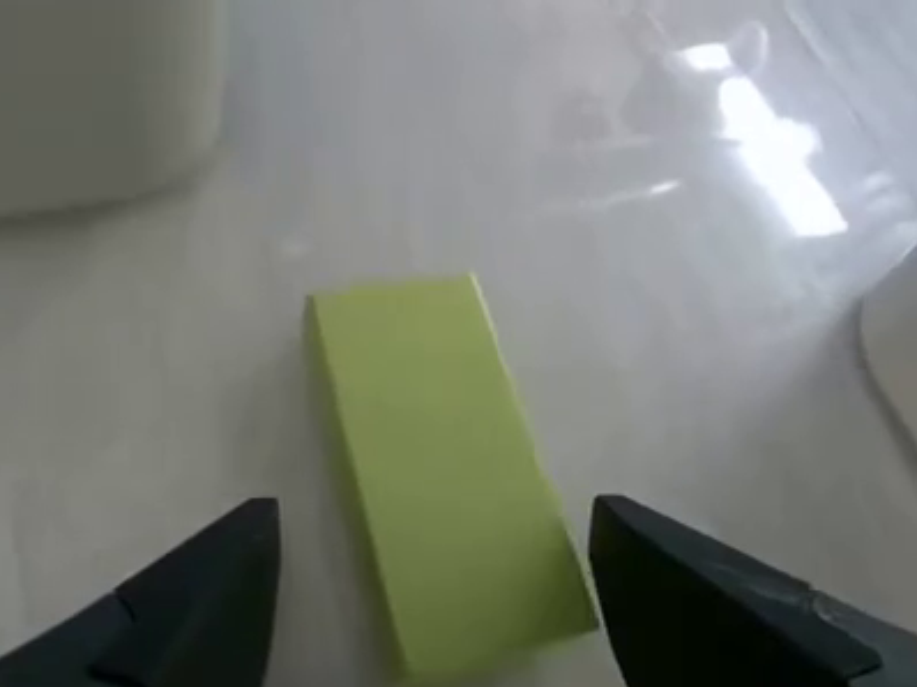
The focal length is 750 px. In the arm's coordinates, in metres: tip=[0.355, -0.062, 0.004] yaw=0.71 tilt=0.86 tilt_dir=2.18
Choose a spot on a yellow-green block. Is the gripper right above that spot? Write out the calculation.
Yellow-green block: at (443, 471)
Spot straight below the gripper: (453, 535)
Error right in the picture ~ -0.002 m
Error up in the picture ~ 0.008 m
Picture right, in the arm's axes = (cos(yaw), sin(yaw)) = (cos(0.71), sin(0.71)) = (0.758, 0.652)
Picture up, in the arm's axes = (-sin(yaw), cos(yaw)) = (-0.652, 0.758)
Move = error right * picture right + error up * picture up = -0.002 * (0.758, 0.652) + 0.008 * (-0.652, 0.758) = (-0.007, 0.005) m
Target = tip + move = (0.355, -0.062) + (-0.007, 0.005) = (0.348, -0.057) m
Length of the move = sqrt((-0.007)**2 + 0.005**2) = 0.009 m
Lined up (within 0.02 m)? 0.009 < 0.02, so yes
